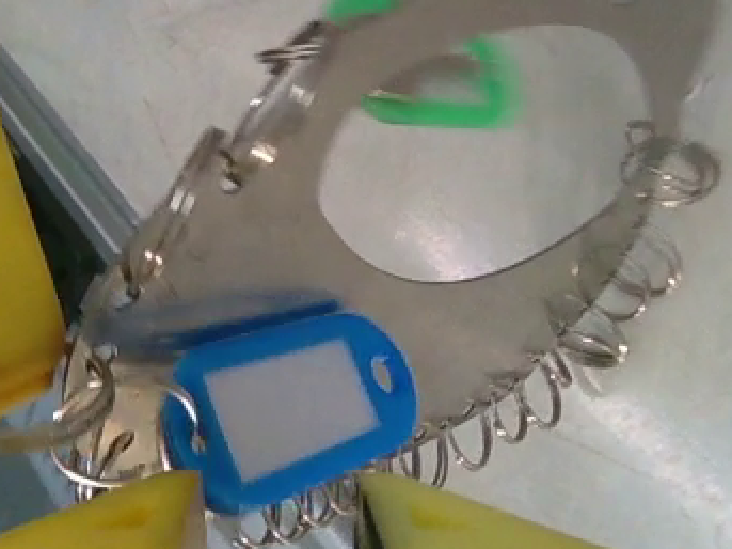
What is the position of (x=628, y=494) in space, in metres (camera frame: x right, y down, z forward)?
(0.071, 0.059, 0.245)

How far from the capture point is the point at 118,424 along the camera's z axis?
101 mm

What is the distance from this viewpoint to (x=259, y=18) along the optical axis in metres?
0.304

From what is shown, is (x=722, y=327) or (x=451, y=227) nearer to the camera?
(x=722, y=327)

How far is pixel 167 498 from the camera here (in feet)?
0.271

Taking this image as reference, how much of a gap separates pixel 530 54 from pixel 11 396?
19.8cm

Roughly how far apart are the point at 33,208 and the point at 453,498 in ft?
1.114

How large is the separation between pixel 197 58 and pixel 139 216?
7.4cm

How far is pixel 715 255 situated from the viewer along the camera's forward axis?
0.225 meters

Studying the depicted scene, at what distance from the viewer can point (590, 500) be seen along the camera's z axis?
0.251 metres

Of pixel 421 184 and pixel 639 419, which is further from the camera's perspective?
pixel 421 184

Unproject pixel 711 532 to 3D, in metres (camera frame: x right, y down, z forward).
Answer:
(0.088, 0.066, 0.233)

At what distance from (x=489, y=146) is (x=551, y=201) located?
0.084 feet

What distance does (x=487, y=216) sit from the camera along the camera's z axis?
261 mm

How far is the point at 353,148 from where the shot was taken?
0.937ft

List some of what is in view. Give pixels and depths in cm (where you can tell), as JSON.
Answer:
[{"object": "green key", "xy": [430, 82]}, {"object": "blue key", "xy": [280, 415], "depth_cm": 10.5}]

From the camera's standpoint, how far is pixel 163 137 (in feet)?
1.113

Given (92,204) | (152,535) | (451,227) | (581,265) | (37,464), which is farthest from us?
(37,464)
